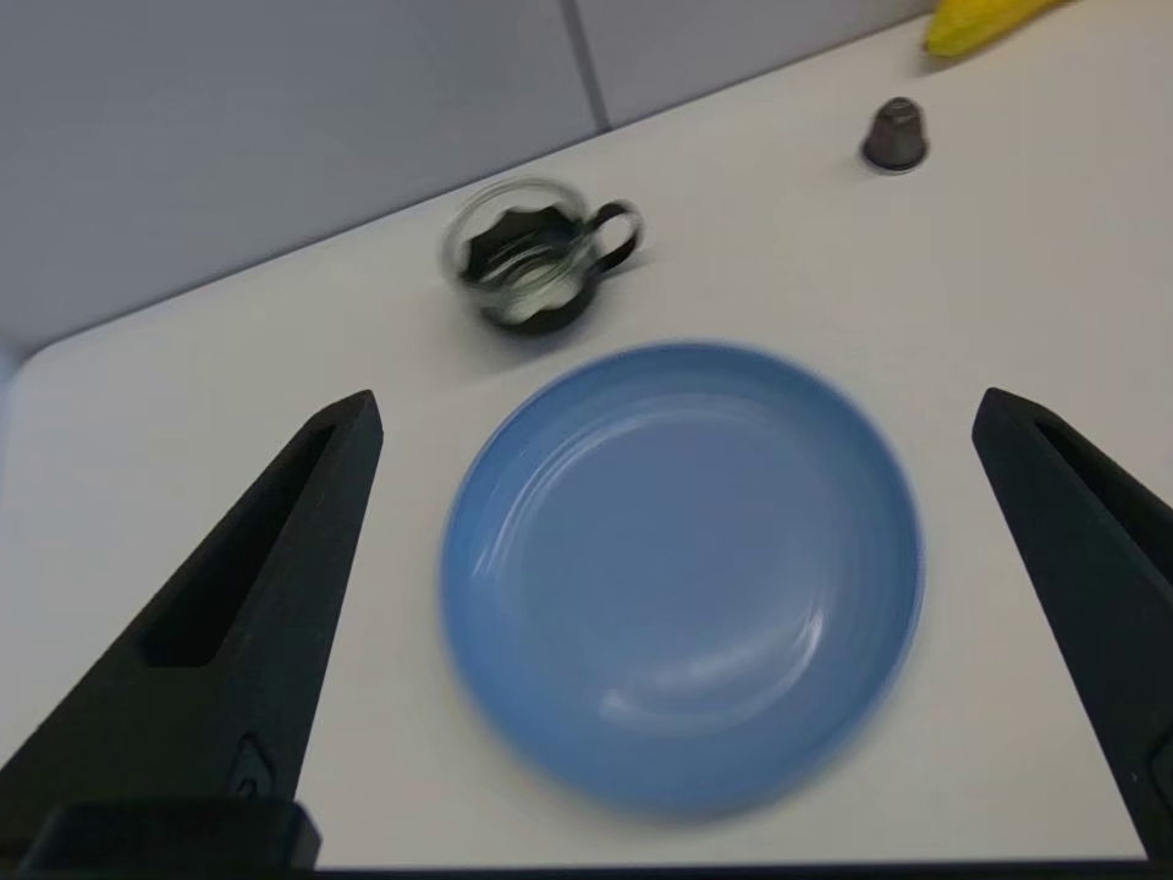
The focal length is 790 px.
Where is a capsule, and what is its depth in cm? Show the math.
Location: (895, 135)
Edges: (870, 123), (928, 153)
Size in pixels = √((928 - 870)² + (153 - 123)²) = 65 px
Actual size ≈ 3.5 cm
Distance = focal length × actual size / size in pixels = 790 × 3.5 / 65 = 42.5 cm
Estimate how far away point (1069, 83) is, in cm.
43.4
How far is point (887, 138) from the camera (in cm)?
41.4
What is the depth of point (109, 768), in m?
0.06
